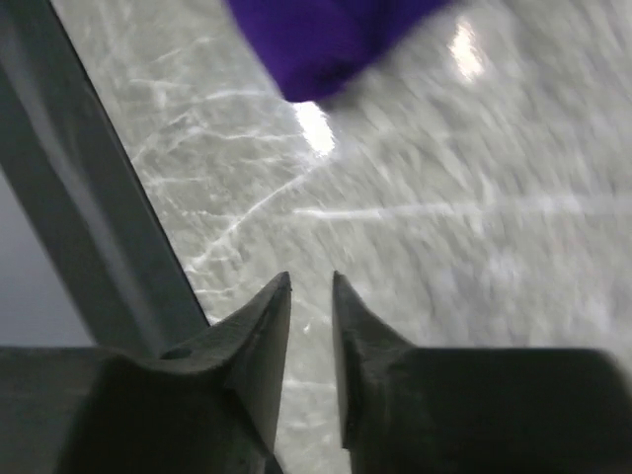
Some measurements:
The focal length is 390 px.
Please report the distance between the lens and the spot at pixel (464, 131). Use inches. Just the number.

8.7

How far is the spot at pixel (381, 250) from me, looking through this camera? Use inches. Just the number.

9.8

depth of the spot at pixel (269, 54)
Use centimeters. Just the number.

19.7

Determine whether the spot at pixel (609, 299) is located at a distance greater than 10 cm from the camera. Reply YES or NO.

YES

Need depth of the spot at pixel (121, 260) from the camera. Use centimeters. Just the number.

30.9

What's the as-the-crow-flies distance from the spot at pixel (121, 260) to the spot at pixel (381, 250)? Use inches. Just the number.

8.2

